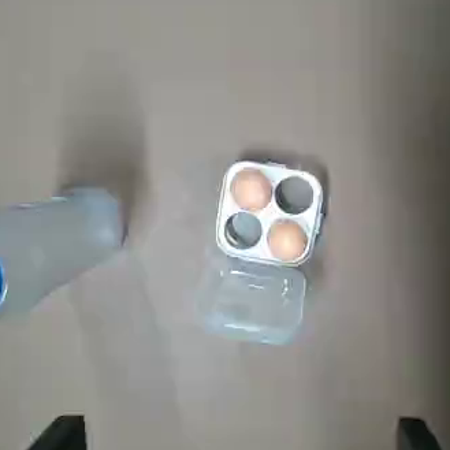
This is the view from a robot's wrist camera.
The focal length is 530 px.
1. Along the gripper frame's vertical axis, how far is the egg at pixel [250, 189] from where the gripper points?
66mm up
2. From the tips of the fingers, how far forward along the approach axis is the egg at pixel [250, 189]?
401mm
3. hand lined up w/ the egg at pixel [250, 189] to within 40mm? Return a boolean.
false
